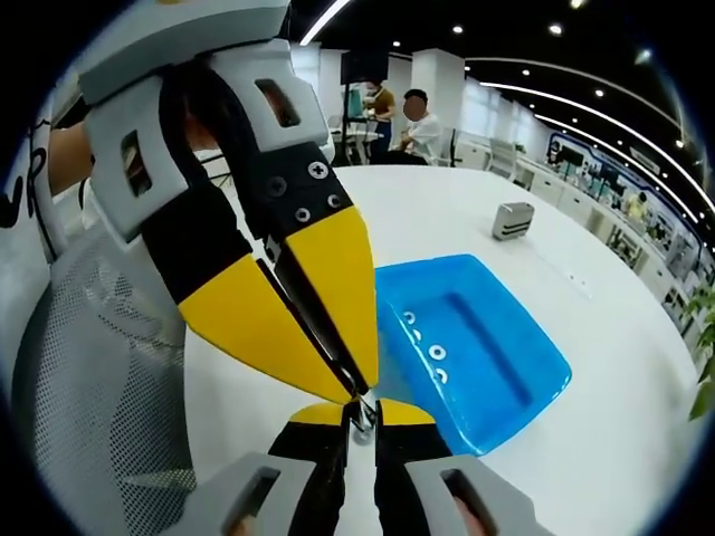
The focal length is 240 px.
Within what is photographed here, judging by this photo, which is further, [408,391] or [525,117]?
[525,117]

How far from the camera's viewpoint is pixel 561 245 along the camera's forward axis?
41.5 cm

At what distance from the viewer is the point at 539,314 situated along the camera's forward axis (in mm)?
243

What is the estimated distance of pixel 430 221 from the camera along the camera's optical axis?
0.417 m

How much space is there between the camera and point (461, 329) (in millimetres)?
223

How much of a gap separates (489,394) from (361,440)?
116 millimetres

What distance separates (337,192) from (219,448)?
0.632ft

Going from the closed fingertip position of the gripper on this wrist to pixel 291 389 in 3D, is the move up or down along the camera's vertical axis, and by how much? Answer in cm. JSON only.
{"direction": "down", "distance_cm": 2.4}

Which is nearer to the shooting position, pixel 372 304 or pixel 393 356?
pixel 372 304

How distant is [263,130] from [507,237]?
0.452 m

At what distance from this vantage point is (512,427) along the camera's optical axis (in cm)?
10.4

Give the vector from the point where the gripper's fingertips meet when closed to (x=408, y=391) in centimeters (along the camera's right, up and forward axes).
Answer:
(3.4, -2.5, 4.8)

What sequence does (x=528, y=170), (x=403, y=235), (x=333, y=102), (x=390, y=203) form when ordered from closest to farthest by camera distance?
(x=403, y=235) < (x=390, y=203) < (x=528, y=170) < (x=333, y=102)

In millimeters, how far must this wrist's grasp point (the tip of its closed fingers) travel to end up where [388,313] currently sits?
78

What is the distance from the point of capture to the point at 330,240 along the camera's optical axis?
5.6cm

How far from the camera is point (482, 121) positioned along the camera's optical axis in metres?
3.566

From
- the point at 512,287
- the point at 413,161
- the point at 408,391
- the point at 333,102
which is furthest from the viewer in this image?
the point at 333,102

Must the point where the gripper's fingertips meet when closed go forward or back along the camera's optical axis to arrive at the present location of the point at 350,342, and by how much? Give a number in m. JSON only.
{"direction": "back", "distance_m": 0.066}

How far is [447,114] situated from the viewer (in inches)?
114.50

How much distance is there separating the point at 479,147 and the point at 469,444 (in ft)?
10.715

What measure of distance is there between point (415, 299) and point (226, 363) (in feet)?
0.649

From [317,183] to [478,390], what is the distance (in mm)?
201

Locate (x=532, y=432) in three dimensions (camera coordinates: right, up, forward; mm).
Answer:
(151, -131, 134)

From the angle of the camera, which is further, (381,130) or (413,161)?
(381,130)

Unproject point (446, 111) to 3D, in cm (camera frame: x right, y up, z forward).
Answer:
(137.2, 277.4, 285.9)

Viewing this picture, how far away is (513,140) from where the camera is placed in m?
3.911

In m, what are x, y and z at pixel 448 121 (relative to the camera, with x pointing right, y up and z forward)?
(1.438, 2.668, 3.002)
